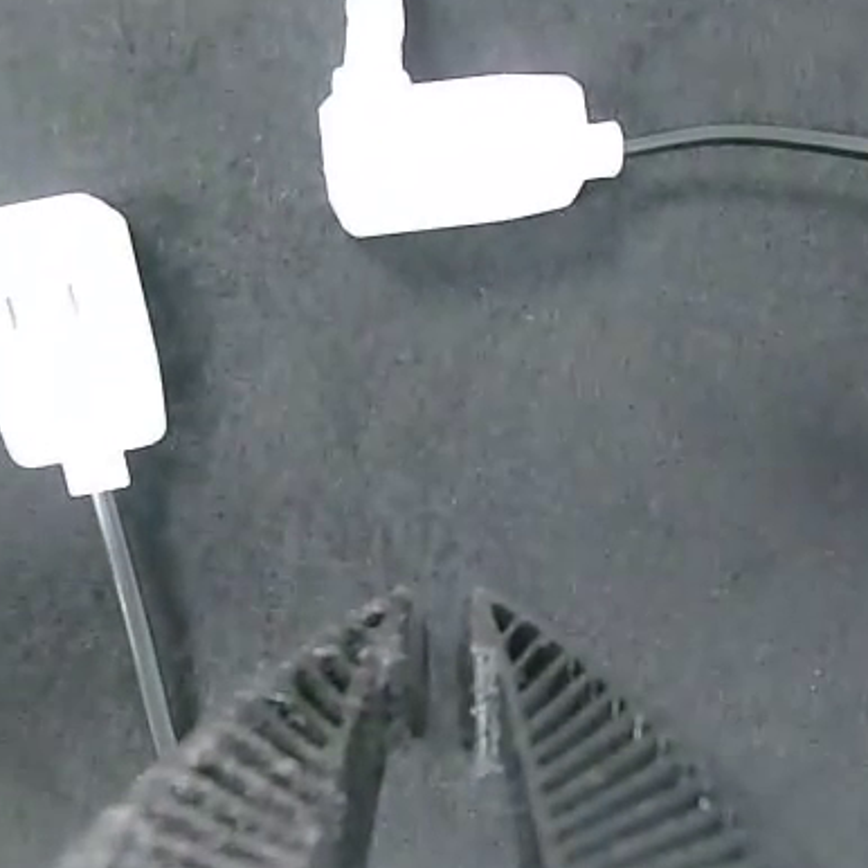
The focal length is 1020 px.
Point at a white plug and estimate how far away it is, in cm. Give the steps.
Position in the image: (507, 145)
Endpoints: (321, 105), (569, 77)
Apparent size = √((569 − 321)² + (105 − 77)²) = 250 px
Real size ≈ 4.7 cm
Depth = focal length × real size ÷ apparent size = 1020 × 4.7 ÷ 250 = 19.2 cm
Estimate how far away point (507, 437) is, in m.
0.217
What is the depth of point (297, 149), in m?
0.211
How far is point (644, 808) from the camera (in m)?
0.093
